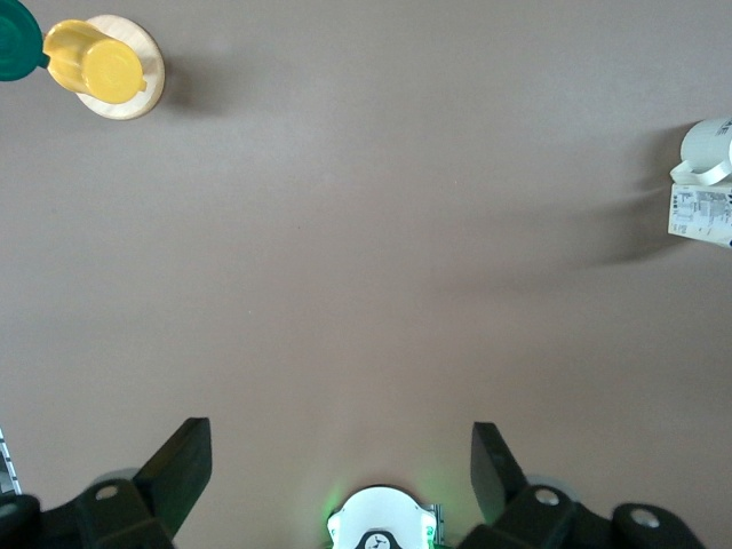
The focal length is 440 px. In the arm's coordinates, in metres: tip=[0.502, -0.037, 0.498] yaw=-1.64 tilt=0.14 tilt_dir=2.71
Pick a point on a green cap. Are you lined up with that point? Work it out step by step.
Green cap: pixel (21, 39)
Going straight down, the gripper lands at: (379, 248)
Error right in the image: about -0.290 m
Error up in the image: about 0.220 m
Image right, in the arm's axes = (cos(yaw), sin(yaw)) = (cos(-1.64), sin(-1.64)) = (-0.069, -0.998)
Image up, in the arm's axes = (-sin(yaw), cos(yaw)) = (0.998, -0.069)
Move = error right * image right + error up * image up = -0.290 * (-0.069, -0.998) + 0.220 * (0.998, -0.069) = (0.240, 0.274) m
Goal = tip + move = (0.502, -0.037) + (0.240, 0.274) = (0.742, 0.237) m
Distance to move = sqrt(0.240^2 + 0.274^2) = 0.364 m
Lined up (within 0.02 m)? 0.364 >= 0.02, so no
